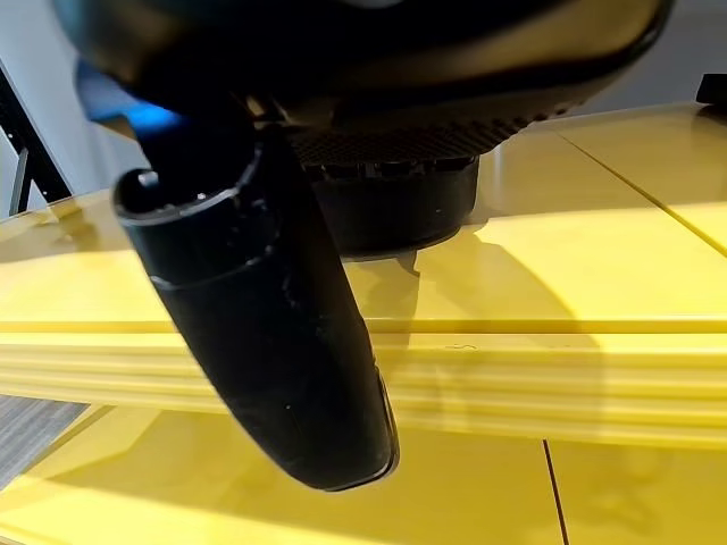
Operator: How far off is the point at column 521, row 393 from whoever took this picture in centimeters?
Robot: 10.7 cm.
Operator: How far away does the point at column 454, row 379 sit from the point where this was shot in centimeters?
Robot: 11.0 cm.
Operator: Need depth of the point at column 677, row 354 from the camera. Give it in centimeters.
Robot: 9.6 cm.
